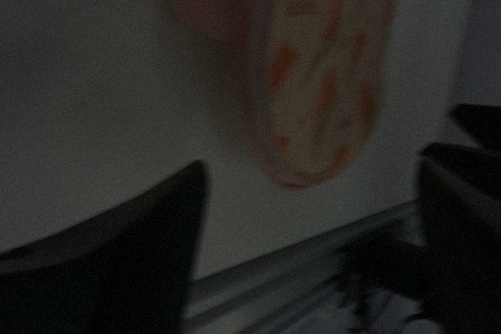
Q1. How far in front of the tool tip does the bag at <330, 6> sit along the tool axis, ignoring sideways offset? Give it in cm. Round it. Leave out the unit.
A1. 10

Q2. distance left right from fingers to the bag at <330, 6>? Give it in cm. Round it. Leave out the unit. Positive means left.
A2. -1

